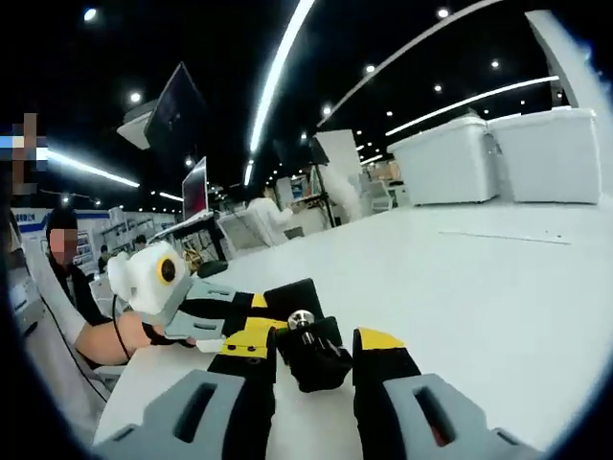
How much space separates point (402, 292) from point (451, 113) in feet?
19.485

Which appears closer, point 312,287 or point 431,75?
point 312,287

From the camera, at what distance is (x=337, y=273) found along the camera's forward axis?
12.70 inches

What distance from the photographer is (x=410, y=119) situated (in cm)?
447.6

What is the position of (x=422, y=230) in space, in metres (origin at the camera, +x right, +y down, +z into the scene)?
(0.247, -0.002, 0.430)

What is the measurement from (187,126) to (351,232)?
0.807 meters

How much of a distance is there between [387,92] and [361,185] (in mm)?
2194

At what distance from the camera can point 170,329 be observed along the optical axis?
0.459 feet

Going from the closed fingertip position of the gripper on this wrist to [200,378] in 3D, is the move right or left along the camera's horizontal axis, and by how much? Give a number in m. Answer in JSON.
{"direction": "left", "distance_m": 0.053}

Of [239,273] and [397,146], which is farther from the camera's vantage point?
[397,146]

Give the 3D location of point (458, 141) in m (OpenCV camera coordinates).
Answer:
(0.441, -0.281, 0.475)

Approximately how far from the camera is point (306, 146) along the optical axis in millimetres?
2025

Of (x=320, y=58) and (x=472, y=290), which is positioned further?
(x=320, y=58)

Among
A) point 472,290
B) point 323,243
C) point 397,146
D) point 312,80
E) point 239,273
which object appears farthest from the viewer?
point 312,80

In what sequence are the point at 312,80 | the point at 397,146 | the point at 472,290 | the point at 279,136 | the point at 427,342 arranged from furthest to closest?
the point at 279,136 > the point at 312,80 > the point at 397,146 > the point at 472,290 > the point at 427,342

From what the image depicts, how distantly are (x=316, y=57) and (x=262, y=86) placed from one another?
0.963 metres

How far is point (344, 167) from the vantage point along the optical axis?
4645 millimetres

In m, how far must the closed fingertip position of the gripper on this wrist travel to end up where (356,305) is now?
0.094

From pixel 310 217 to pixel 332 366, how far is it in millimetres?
2066

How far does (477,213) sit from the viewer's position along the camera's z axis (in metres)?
0.421

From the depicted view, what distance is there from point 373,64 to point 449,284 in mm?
3587

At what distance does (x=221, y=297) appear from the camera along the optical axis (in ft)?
0.632

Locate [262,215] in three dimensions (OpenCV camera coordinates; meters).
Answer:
(-0.406, -0.121, 1.476)

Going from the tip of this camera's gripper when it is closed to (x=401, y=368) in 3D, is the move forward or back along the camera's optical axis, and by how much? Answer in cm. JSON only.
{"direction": "back", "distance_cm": 6.6}

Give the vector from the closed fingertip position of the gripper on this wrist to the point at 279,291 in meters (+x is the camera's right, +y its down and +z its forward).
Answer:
(-0.047, 0.001, 0.054)

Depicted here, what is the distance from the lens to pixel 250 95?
268.9 cm

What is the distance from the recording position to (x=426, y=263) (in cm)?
26.0
